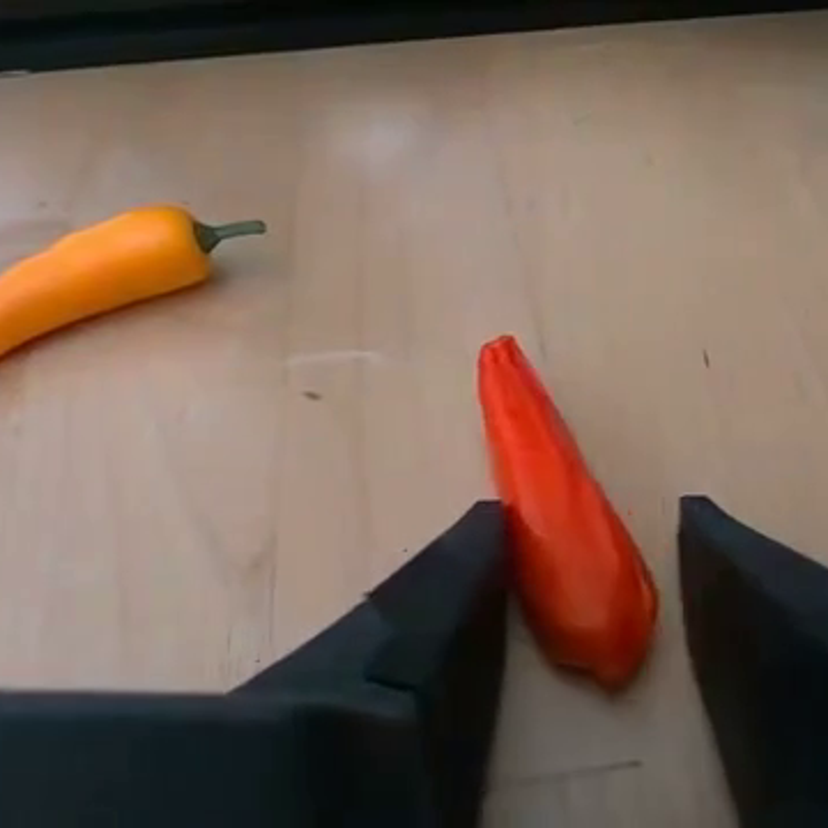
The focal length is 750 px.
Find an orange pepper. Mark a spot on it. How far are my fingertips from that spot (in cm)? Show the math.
Where the fingertips would meet: pixel (592, 551), depth ≈ 11.0 cm
Orange pepper: pixel (136, 256), depth ≈ 13.3 cm
Forward = object depth - fingertip depth = 13.3 - 11.0 = 2.3 cm
Right of the fingertips ≈ -7.9 cm
Down from the fingertips ≈ -4.9 cm
Straight-line distance = sqrt(forward^2 + right^2 + down^2) = sqrt(2.3^2 + (-7.9)^2 + (-4.9)^2) = 9.6 cm
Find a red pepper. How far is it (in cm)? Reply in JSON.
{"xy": [587, 589], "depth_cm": 9.0}
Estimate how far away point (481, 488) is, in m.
0.11
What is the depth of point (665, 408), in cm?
11.7
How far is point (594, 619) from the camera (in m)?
0.09
